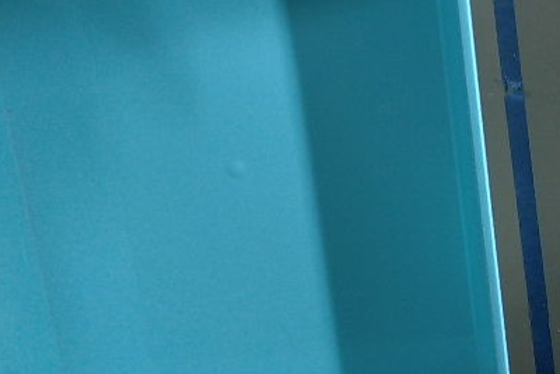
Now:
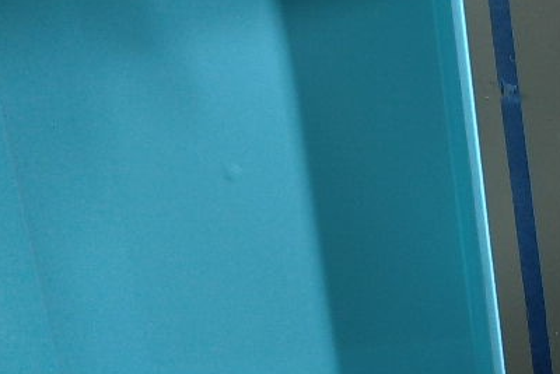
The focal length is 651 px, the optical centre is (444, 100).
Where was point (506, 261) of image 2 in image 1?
[508, 258]
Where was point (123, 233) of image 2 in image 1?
[126, 229]
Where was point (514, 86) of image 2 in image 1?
[518, 83]
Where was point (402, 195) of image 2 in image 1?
[405, 192]
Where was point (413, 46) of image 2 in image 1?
[417, 43]
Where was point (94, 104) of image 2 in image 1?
[97, 100]
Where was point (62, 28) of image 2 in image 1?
[65, 24]
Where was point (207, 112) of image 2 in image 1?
[211, 109]
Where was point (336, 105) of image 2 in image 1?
[340, 102]
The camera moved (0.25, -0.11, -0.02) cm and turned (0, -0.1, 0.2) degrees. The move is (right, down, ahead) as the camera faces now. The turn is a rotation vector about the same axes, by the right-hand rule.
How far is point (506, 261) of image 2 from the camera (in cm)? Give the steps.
Same point in image 1: (508, 258)
Lens distortion: small
Without the rotation = (508, 258) rotated by (0, 0.1, -0.2) degrees = (510, 258)
Parallax in x = 510 − 506 = 4 px, too small to triangulate
Depth by eye ≈ 33.6 cm
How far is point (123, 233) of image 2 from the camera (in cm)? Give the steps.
Same point in image 1: (126, 229)
Lens distortion: small
Without the rotation = (126, 229) rotated by (0, 0.1, -0.2) degrees = (128, 230)
Parallax in x = 128 − 123 = 5 px, too small to triangulate
Depth by eye ≈ 33.1 cm
